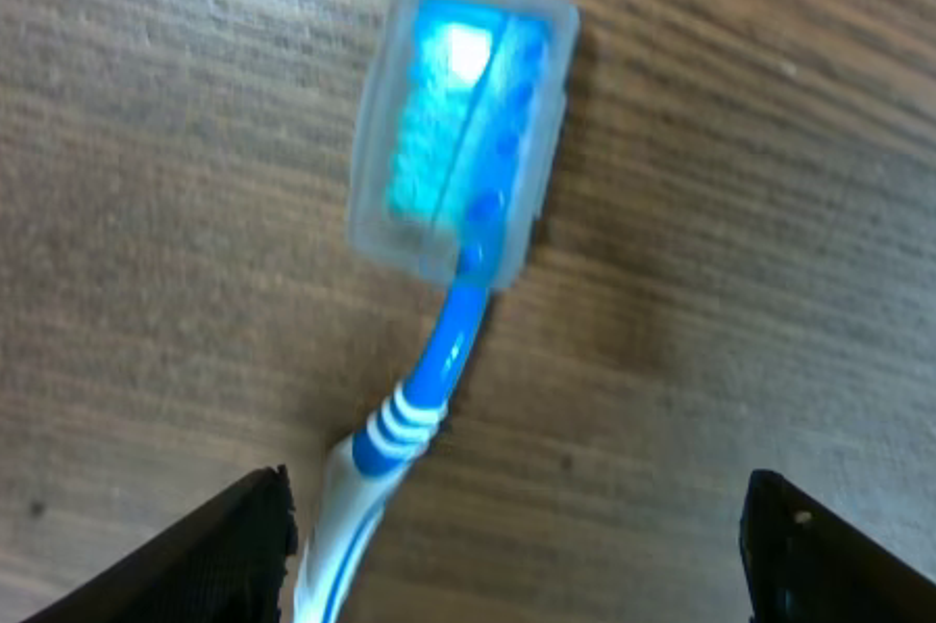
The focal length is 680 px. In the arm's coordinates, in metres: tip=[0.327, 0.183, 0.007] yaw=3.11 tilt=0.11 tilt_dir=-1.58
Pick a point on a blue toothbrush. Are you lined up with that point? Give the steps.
Blue toothbrush: at (465, 82)
Going straight down, the gripper lands at: (515, 427)
Offset right in the picture ≈ -0.007 m
Offset up in the picture ≈ 0.056 m
Picture right, in the arm's axes = (cos(yaw), sin(yaw)) = (cos(3.11), sin(3.11)) = (-1.000, 0.032)
Picture up, in the arm's axes = (-sin(yaw), cos(yaw)) = (-0.032, -1.000)
Move = offset right × picture right + offset up × picture up = -0.007 × (-1.000, 0.032) + 0.056 × (-0.032, -1.000) = (0.005, -0.056) m
New position = tip + move = (0.327, 0.183) + (0.005, -0.056) = (0.332, 0.127) m
Length of the move = √(0.005² + (-0.056)²) = 0.056 m
Lined up (within 0.02 m)? 0.056 ≥ 0.02, so no
